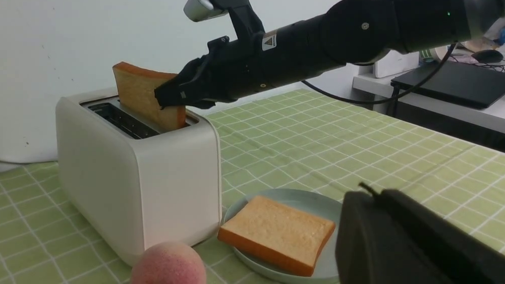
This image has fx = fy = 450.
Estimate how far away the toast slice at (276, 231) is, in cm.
54.7
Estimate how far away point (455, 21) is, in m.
0.368
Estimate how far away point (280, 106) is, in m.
1.134
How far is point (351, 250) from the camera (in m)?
0.105
